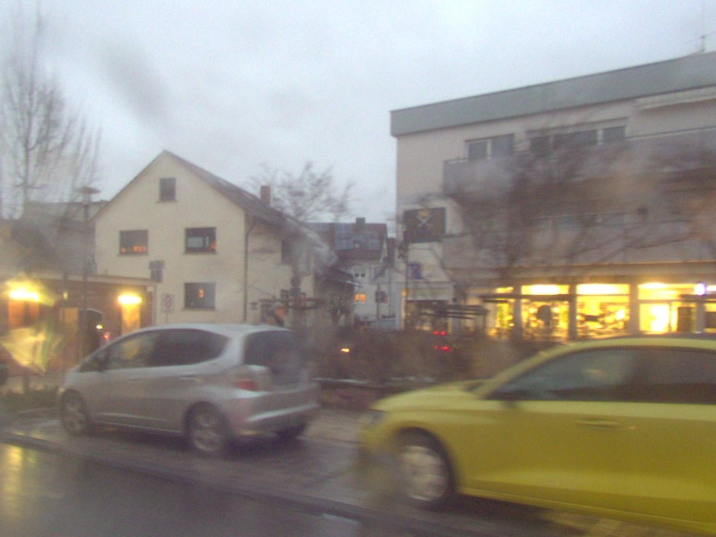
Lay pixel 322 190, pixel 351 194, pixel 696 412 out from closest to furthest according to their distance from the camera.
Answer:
pixel 696 412, pixel 322 190, pixel 351 194

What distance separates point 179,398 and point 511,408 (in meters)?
3.96

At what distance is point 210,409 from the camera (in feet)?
23.4

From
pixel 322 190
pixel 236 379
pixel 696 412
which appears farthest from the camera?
pixel 322 190

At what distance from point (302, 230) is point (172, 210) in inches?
812

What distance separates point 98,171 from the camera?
11396 mm

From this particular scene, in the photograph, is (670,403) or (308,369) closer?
(670,403)

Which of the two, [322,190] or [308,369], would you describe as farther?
[322,190]

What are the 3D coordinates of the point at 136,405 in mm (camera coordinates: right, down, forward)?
(-2716, 1620, 7847)

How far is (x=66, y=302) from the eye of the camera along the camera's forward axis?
15809 mm

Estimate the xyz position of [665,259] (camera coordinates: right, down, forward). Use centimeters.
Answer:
(970, -25, 2296)

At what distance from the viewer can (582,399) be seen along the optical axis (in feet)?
15.9

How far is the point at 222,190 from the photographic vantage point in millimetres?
34854

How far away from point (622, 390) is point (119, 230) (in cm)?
3211

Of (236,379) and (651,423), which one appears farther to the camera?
(236,379)

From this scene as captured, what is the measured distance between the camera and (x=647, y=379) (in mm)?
4635

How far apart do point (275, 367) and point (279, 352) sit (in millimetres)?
1115

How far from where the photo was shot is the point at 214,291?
105 ft

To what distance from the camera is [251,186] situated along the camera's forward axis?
13069 mm

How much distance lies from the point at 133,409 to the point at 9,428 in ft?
9.54

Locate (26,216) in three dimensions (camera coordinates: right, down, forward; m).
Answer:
(-5.66, -0.89, 10.87)

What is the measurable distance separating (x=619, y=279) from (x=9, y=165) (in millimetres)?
20479

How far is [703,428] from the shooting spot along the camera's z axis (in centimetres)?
437
